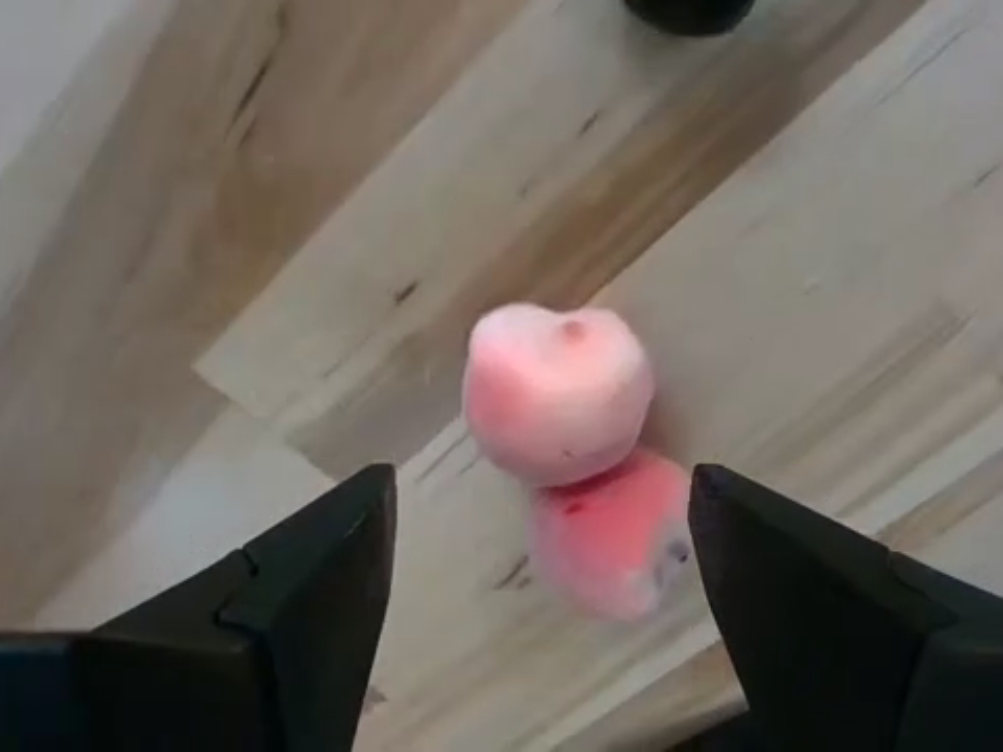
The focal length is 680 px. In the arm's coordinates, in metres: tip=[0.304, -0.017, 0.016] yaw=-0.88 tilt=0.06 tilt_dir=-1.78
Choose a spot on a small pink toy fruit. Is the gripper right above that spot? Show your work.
Small pink toy fruit: at (609, 521)
Where the gripper would land: (555, 488)
Error right in the image ≈ 0.010 m
Error up in the image ≈ -0.007 m
Image right, in the arm's axes = (cos(yaw), sin(yaw)) = (cos(-0.88), sin(-0.88)) = (0.637, -0.771)
Image up, in the arm's axes = (-sin(yaw), cos(yaw)) = (0.771, 0.637)
Move = error right * image right + error up * image up = 0.010 * (0.637, -0.771) + (-0.007) * (0.771, 0.637) = (0.001, -0.012) m
Target = tip + move = (0.304, -0.017) + (0.001, -0.012) = (0.305, -0.029) m
Distance to move = sqrt(0.001^2 + (-0.012)^2) = 0.012 m
Lined up (within 0.02 m)? 0.012 < 0.02, so yes
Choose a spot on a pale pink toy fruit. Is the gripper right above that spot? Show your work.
Pale pink toy fruit: at (558, 377)
Where the gripper would land: (555, 488)
Error right in the image ≈ 0.000 m
Error up in the image ≈ 0.021 m
Image right, in the arm's axes = (cos(yaw), sin(yaw)) = (cos(-0.88), sin(-0.88)) = (0.637, -0.771)
Image up, in the arm's axes = (-sin(yaw), cos(yaw)) = (0.771, 0.637)
Move = error right * image right + error up * image up = 0.000 * (0.637, -0.771) + 0.021 * (0.771, 0.637) = (0.016, 0.013) m
Target = tip + move = (0.304, -0.017) + (0.016, 0.013) = (0.320, -0.004) m
Distance to move = sqrt(0.016^2 + 0.013^2) = 0.021 m
Lined up (within 0.02 m)? 0.021 >= 0.02, so no
